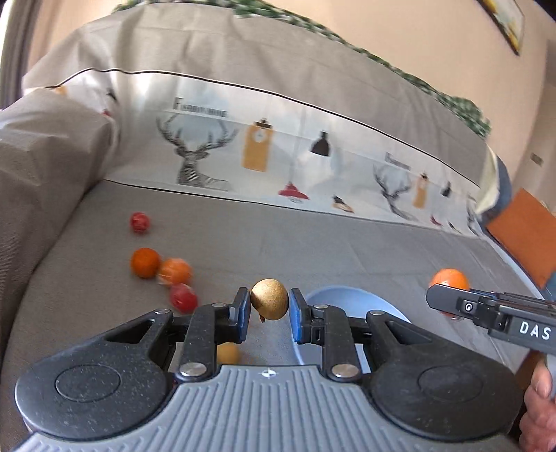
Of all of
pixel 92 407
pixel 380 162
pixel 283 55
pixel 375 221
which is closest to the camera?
pixel 92 407

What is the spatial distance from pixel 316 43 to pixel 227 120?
32.5 cm

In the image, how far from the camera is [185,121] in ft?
1.751

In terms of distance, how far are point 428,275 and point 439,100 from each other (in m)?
0.739

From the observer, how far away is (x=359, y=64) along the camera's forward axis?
1.962 feet

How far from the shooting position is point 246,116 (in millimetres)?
571

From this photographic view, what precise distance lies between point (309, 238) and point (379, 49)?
29.77 inches

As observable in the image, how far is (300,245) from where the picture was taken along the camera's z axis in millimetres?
466

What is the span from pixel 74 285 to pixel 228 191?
1.238ft

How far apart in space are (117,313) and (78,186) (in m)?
0.203

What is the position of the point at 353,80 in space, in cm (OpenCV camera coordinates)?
(22.9, -42.5, 60.9)

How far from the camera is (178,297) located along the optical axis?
0.265 metres

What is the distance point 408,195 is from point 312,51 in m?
0.557

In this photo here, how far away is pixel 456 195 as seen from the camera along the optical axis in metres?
0.887

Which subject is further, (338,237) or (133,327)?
(338,237)

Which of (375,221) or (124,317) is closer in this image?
(124,317)

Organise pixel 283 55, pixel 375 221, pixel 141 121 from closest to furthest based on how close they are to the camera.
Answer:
pixel 141 121 → pixel 283 55 → pixel 375 221

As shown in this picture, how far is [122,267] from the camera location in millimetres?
291

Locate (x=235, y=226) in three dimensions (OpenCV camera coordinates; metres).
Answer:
(-0.065, -0.011, 0.455)

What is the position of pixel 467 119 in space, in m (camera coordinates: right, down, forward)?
(0.887, -0.514, 0.843)

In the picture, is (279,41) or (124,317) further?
(279,41)

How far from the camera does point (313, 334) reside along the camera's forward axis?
0.330 feet

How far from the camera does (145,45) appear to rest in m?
0.421
